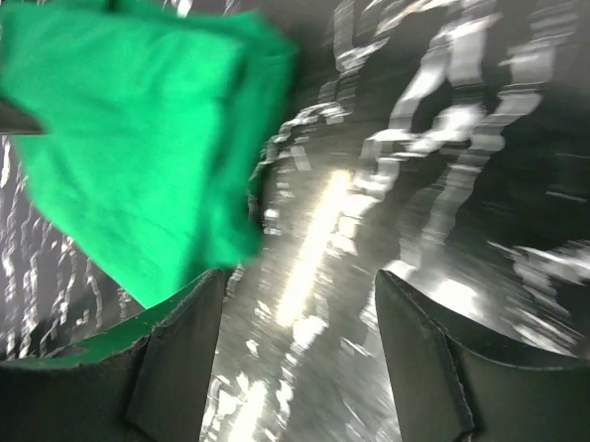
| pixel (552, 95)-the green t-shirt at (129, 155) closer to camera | pixel (552, 95) |
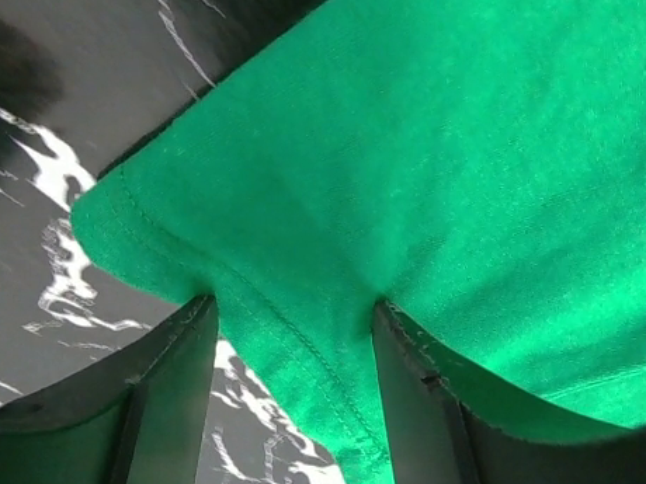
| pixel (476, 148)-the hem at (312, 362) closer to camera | pixel (476, 148) |
